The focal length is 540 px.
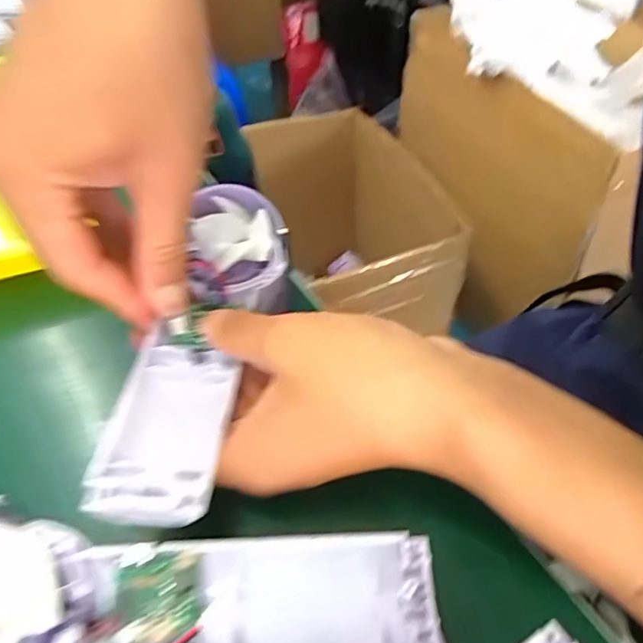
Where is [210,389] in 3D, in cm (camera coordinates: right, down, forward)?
(-4.7, 3.2, 24.1)

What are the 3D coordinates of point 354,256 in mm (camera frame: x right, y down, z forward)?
(86, -143, 1294)

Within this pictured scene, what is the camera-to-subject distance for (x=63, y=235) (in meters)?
0.213

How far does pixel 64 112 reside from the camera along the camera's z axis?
0.615ft

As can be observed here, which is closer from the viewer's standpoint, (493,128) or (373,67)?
(493,128)

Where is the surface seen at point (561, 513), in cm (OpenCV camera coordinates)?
(8.3, 6.6, 16.9)

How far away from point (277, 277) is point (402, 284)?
583mm

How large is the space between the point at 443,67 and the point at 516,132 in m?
0.197

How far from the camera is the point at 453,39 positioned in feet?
3.484

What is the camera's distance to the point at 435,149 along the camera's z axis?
1.033 metres

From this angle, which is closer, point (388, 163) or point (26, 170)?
point (26, 170)

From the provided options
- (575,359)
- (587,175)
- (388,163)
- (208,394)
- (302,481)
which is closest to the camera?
(302,481)

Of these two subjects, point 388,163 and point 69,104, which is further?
point 388,163

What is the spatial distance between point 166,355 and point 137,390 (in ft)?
0.077

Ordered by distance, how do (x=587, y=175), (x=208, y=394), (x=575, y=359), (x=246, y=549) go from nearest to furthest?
(x=246, y=549) → (x=208, y=394) → (x=575, y=359) → (x=587, y=175)

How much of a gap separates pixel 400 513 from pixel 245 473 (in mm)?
73

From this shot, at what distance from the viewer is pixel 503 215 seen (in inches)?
37.78

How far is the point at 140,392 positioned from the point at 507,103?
0.984 m

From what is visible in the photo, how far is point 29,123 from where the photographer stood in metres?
0.187

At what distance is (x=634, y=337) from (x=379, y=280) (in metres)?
0.520

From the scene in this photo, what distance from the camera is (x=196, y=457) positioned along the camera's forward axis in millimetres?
214

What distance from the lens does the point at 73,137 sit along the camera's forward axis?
0.192 meters

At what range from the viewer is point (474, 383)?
0.597ft
